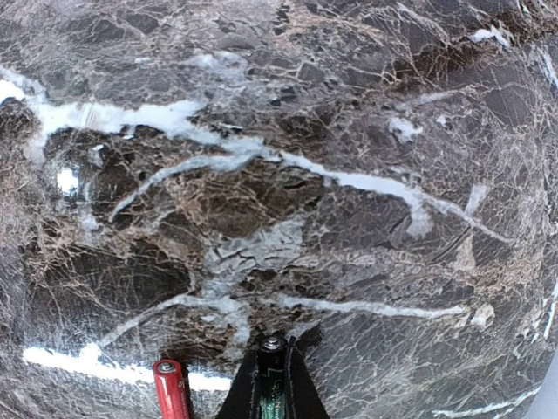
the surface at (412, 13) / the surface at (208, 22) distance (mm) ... 73
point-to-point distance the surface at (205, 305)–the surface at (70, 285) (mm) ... 49
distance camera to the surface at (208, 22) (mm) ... 79
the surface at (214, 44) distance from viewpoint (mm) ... 80
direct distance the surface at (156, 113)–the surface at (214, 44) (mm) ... 27
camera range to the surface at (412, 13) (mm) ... 85
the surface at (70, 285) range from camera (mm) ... 85
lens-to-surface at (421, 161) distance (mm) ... 92
